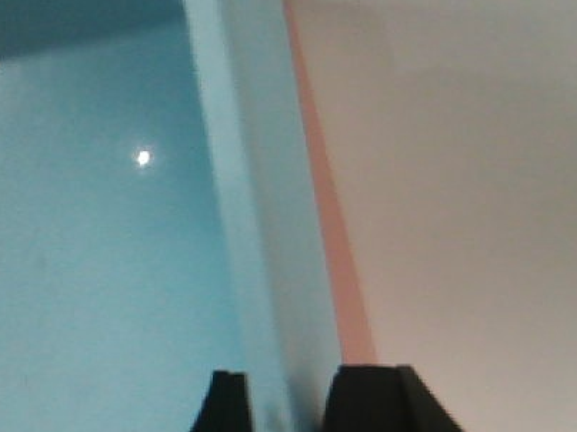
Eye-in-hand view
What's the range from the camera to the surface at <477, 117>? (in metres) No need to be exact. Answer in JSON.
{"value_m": 0.28}
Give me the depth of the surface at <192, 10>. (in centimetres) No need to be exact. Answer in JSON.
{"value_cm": 9}
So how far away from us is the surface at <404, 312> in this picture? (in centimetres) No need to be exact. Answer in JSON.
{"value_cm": 28}
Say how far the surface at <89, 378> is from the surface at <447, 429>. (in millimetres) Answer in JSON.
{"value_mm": 143}
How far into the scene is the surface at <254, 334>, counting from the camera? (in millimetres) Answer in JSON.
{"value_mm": 86}
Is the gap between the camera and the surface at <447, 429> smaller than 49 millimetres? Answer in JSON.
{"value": false}
